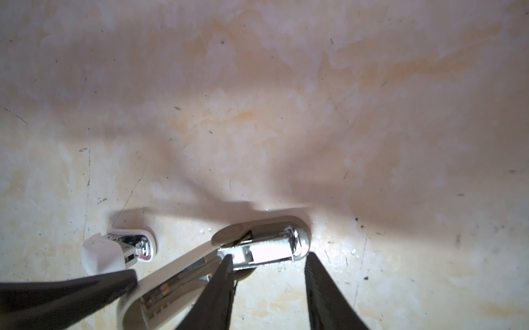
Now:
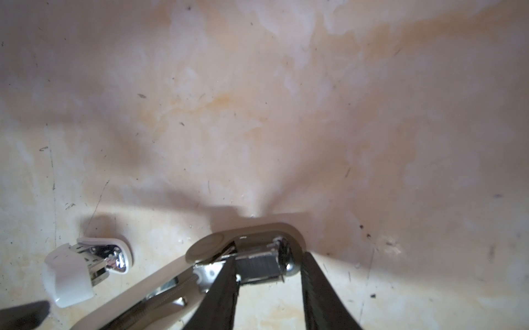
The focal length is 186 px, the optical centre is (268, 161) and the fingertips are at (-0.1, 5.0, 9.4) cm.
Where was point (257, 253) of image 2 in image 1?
[271, 239]
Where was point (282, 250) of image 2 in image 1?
[292, 237]
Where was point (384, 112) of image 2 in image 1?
[374, 128]
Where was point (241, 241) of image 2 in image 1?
[257, 230]
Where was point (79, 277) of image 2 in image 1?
[116, 260]
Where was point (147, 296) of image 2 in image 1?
[180, 271]
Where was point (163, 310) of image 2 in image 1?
[193, 284]
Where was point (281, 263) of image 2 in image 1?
[291, 247]
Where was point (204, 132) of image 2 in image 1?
[229, 139]
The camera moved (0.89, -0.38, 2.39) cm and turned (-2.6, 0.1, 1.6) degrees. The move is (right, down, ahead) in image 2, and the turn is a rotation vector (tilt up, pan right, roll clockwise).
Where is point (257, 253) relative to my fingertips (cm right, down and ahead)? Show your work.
In image 1: (271, 239)
Lens distortion: small
Corrected for the turn = (271, 239) rotated by (2.6, -0.1, -1.6) degrees = (273, 229)
Parallax in y = 229 - 253 = -24 px
Pixels from centre = 229 - 161 = 68 px
Depth = (focal length * move down - pixels from centre * move ahead) / parallax = (186 * (-0.38) - 68 * 2.39) / (-24) = (-70.68 - 162.52) / (-24) = -233.2 / (-24) = 9.7 cm
Right of the camera: about -0.6 cm
Down from the camera: about 4.6 cm
Offset = (right, down, depth) - fingertips = (-0.6, 4.6, 9.7) - (-0.1, 5.0, 9.4) = (-0.5, -0.4, 0.3) cm
Would the fingertips close on that exact spot? yes
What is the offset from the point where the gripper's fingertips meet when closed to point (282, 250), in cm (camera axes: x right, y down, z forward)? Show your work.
In image 1: (292, 237)
Lens distortion: small
Corrected for the turn = (292, 237) rotated by (2.6, -0.1, -1.6) degrees = (293, 227)
Parallax in y = 227 - 250 = -23 px
Pixels from centre = 227 - 161 = 66 px
Depth = (focal length * move down - pixels from centre * move ahead) / parallax = (186 * (-0.38) - 66 * 2.39) / (-23) = (-70.68 - 157.74) / (-23) = -228.42 / (-23) = 9.9 cm
Right of the camera: about 0.8 cm
Down from the camera: about 4.5 cm
Offset = (right, down, depth) - fingertips = (0.8, 4.5, 9.9) - (-0.1, 5.0, 9.4) = (0.9, -0.5, 0.5) cm
Would the fingertips close on that exact spot? maybe
